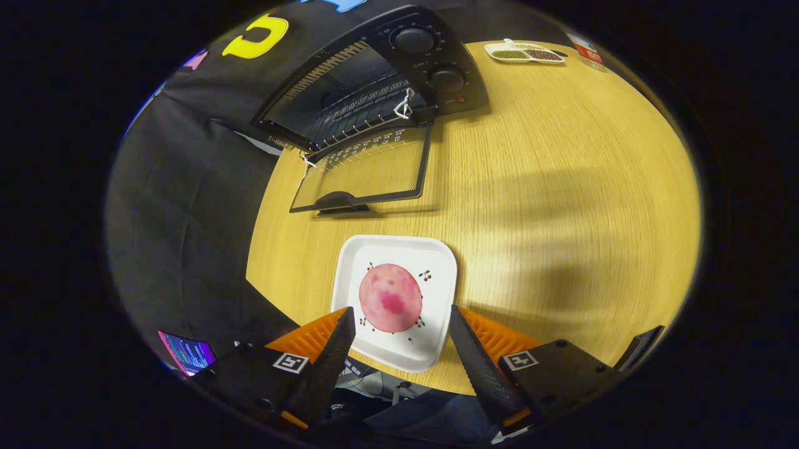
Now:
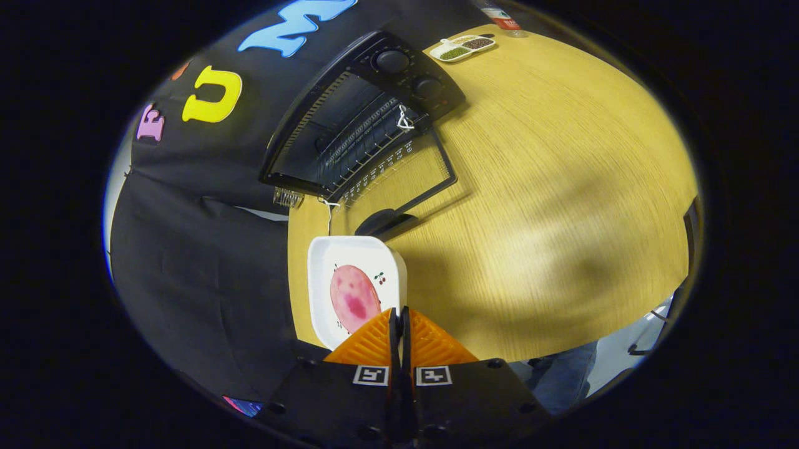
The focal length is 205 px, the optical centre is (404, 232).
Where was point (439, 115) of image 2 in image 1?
[450, 111]
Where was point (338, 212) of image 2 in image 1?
[313, 172]
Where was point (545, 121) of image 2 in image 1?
[561, 164]
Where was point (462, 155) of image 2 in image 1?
[450, 163]
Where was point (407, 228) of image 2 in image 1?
[364, 217]
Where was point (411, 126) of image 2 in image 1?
[406, 115]
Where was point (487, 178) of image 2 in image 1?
[461, 201]
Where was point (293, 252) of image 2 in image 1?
[269, 193]
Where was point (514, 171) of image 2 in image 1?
[492, 203]
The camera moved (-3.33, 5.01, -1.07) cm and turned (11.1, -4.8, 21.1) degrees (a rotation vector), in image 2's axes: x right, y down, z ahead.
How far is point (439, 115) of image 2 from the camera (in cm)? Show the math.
Match in image 1: (450, 111)
Lens distortion: too large to triangulate
Depth by eye ~ 24.5 cm
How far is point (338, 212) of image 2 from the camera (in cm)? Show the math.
Match in image 1: (313, 172)
Lens distortion: too large to triangulate
Depth by eye ~ 43.0 cm
